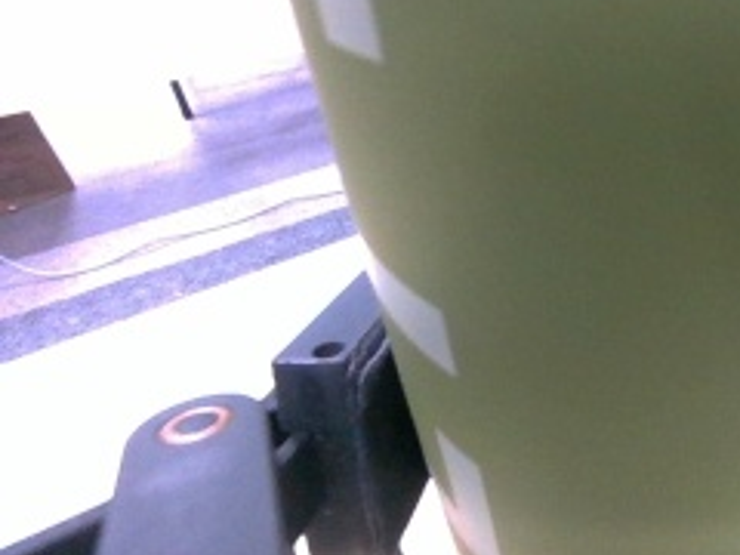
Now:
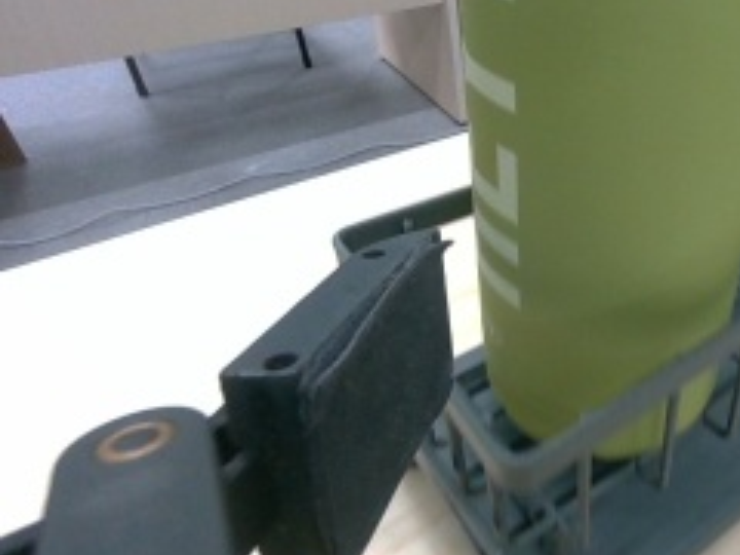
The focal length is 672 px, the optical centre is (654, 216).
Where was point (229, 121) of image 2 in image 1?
[270, 142]
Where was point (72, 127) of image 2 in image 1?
[119, 152]
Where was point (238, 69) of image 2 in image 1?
[280, 88]
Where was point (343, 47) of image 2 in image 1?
hidden
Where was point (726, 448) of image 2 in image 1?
out of view
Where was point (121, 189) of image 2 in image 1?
[164, 215]
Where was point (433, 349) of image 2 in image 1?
on the gripper
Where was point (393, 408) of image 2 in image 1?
on the gripper
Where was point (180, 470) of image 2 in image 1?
on the gripper
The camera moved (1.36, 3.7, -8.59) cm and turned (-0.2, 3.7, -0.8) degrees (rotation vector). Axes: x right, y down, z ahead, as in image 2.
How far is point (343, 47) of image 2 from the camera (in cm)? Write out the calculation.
In image 1: hidden, so can't triangulate
Depth by eye ≈ 221.4 cm
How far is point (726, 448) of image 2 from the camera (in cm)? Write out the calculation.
In image 1: out of view, so can't triangulate
Depth by eye ≈ 22.9 cm
